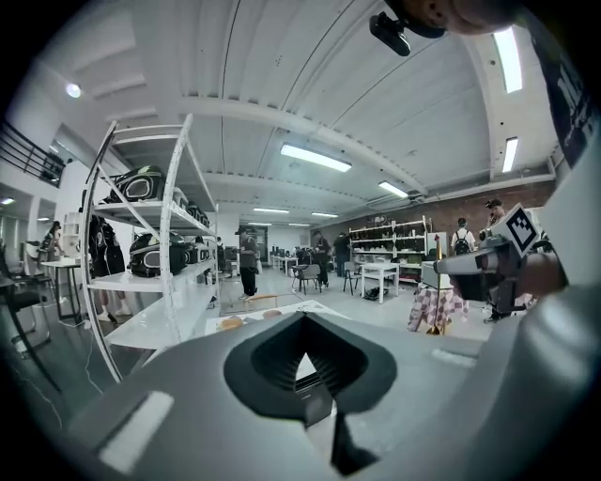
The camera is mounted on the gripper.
**From this vantage point, how far off is the spot at [320, 262]?**
It's about 11.9 ft away.

**From this vantage point, how far off is the spot at [393, 141]?**
It's about 5.8 ft away.

**From this vantage point, how far off is the spot at [385, 215]?**
It's about 14.8 ft away.

